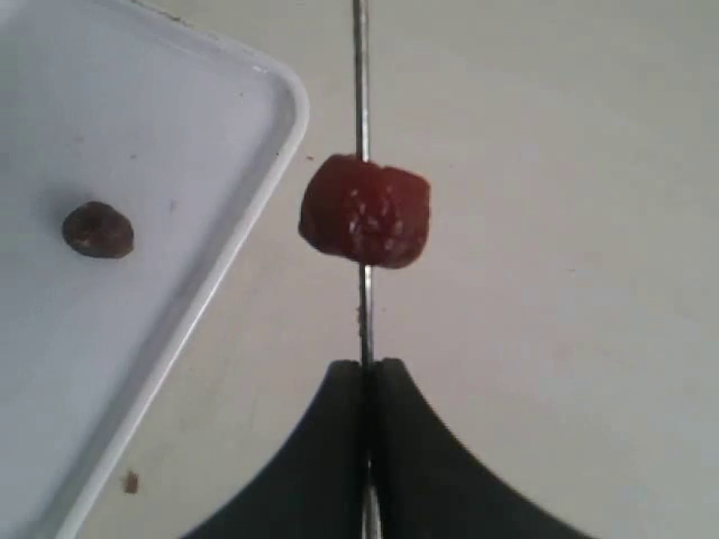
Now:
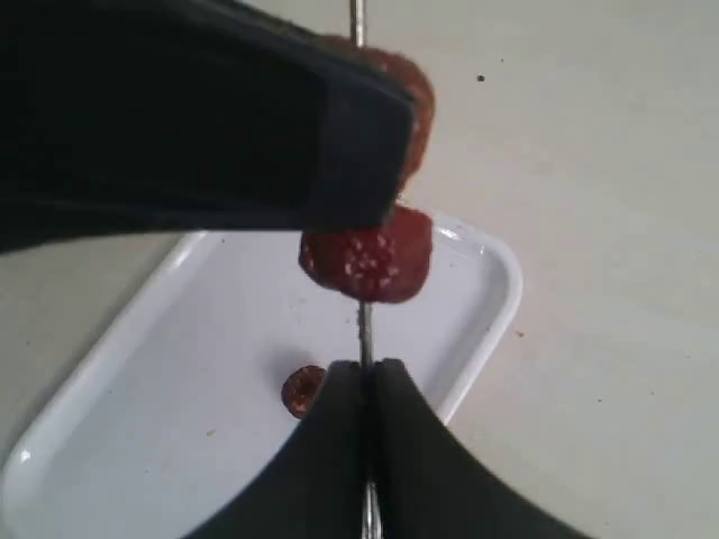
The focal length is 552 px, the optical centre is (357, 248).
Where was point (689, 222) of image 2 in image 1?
[456, 45]
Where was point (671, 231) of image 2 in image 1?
[441, 54]
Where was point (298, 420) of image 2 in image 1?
[86, 259]
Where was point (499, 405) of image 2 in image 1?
[289, 224]
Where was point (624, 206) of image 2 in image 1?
[403, 29]
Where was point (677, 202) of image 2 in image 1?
[448, 25]
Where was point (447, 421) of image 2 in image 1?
[240, 242]
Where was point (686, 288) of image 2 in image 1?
[451, 105]
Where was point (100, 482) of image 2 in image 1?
out of view
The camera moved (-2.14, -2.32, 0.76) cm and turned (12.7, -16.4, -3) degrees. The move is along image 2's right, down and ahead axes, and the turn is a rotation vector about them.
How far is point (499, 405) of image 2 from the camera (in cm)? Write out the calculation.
Match in image 1: (289, 224)
Lens distortion: small
With the camera's turn undone = (289, 224) rotated by (-12.7, 16.4, 3) degrees = (447, 349)
Shift in y = 349 - 405 = -56 px
Pixels from centre = 349 - 248 = 101 px
Depth = (focal length * move down - pixels from centre * move ahead) / shift = (552 * (-2.32) - 101 * 0.76) / (-56) = (-1280.64 - 76.76) / (-56) = -1357.4 / (-56) = 24.2 cm
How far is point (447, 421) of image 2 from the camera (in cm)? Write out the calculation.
Match in image 1: (240, 242)
Lens distortion: small
With the camera's turn undone = (240, 242) rotated by (-12.7, 16.4, 3) degrees = (397, 364)
Shift in y = 364 - 421 = -57 px
Pixels from centre = 364 - 248 = 116 px
Depth = (focal length * move down - pixels from centre * move ahead) / shift = (552 * (-2.32) - 116 * 0.76) / (-57) = (-1280.64 - 88.16) / (-57) = -1368.8 / (-57) = 24.0 cm
